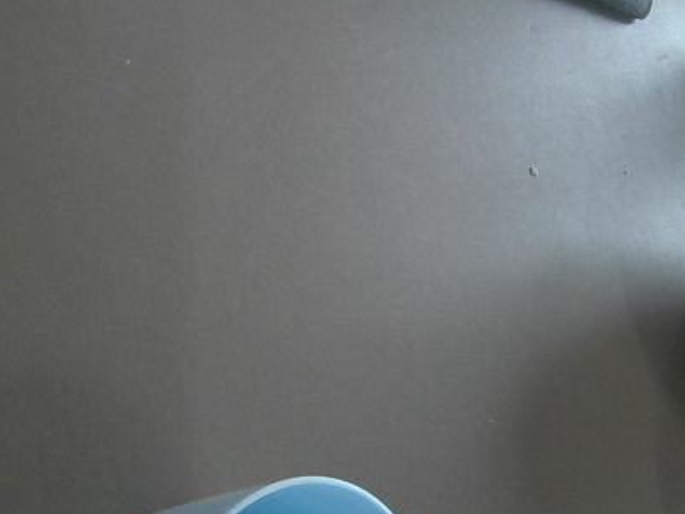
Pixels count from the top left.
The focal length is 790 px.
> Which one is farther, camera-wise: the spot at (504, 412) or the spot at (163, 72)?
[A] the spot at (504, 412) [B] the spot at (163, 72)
A
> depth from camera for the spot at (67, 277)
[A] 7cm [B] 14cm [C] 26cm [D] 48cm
C
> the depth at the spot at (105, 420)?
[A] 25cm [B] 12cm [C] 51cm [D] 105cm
A
